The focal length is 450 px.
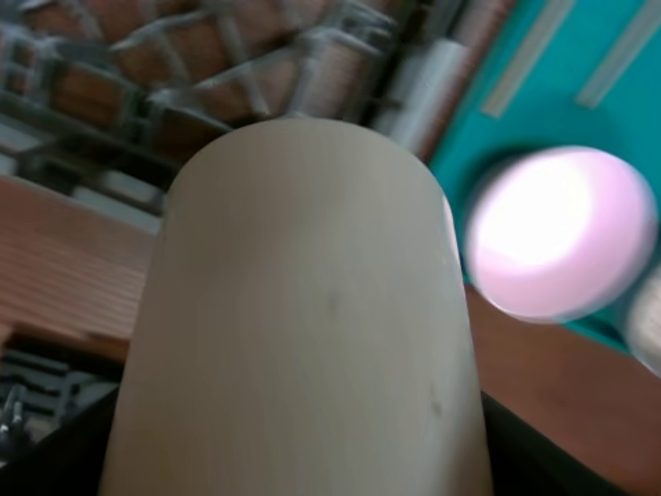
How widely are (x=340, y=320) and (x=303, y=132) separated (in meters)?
0.035

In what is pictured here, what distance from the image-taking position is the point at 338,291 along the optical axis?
0.065m

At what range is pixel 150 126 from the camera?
10.74 inches

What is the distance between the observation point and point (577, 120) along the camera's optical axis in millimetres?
319

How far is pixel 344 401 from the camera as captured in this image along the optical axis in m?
0.057

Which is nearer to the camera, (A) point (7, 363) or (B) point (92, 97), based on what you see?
(B) point (92, 97)

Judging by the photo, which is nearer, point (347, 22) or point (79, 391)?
point (347, 22)

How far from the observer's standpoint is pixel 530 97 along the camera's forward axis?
0.309 meters

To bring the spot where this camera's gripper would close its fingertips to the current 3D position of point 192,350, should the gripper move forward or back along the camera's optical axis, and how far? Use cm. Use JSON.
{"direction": "back", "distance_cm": 3.4}

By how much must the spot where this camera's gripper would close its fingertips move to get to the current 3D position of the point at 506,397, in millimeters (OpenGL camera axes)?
(164, -100, -316)

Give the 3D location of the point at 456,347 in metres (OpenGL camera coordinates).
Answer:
(0.020, -0.016, -0.073)

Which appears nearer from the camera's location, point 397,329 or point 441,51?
point 397,329

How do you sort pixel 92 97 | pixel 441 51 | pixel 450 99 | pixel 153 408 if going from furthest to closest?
1. pixel 450 99
2. pixel 92 97
3. pixel 441 51
4. pixel 153 408

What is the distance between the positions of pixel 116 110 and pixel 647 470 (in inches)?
22.96

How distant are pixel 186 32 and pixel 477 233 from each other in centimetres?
21.8

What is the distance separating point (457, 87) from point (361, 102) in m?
0.068

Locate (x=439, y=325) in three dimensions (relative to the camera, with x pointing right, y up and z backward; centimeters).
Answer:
(1.7, -1.2, -7.2)

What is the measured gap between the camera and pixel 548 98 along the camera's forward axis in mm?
311

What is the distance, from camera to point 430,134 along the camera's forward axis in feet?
1.024

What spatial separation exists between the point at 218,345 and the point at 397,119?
178mm

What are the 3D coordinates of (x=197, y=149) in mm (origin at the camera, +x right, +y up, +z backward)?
(-86, 64, -285)

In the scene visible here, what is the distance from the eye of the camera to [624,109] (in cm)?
32.1

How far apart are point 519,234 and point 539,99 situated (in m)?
0.092

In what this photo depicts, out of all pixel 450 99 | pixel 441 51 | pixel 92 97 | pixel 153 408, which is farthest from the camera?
pixel 450 99

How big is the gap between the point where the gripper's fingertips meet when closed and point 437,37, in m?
0.179

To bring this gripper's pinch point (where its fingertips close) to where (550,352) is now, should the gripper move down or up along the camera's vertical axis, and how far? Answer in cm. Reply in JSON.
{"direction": "down", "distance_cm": 5.6}

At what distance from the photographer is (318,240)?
0.068 meters
